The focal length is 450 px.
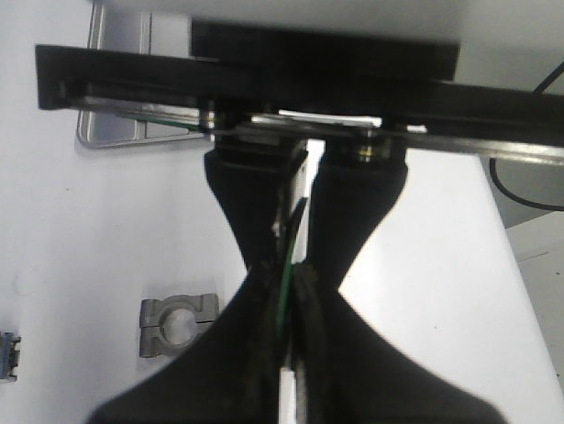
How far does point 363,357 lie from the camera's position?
7.6 cm

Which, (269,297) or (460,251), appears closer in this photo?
(269,297)

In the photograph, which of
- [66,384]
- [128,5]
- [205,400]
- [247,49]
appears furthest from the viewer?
[66,384]

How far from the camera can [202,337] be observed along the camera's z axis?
85mm

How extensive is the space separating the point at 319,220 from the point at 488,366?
0.238m

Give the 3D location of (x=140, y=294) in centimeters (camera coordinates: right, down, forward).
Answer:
(-10.2, 5.9, 33.0)

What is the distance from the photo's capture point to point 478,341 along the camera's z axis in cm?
30.7

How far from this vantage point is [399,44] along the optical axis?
96 mm

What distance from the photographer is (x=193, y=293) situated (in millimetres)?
328

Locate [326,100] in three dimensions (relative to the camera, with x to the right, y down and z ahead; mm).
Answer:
(11, -27, 108)

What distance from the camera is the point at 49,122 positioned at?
39.3cm

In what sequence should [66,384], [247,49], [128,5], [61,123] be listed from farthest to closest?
[61,123], [66,384], [247,49], [128,5]

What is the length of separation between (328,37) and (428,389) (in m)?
0.072

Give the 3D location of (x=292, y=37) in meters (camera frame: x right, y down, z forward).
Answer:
(0.002, -0.039, 0.099)

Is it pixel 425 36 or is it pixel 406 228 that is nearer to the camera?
pixel 425 36

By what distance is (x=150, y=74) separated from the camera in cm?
11.8

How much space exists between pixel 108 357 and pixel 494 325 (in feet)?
0.860

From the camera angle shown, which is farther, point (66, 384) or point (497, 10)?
point (66, 384)

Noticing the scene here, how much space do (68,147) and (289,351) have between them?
0.336 meters

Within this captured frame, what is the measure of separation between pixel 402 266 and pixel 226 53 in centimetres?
25.6

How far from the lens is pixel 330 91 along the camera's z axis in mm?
106

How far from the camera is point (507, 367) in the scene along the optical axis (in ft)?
0.983

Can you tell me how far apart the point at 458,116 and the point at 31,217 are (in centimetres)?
34.7
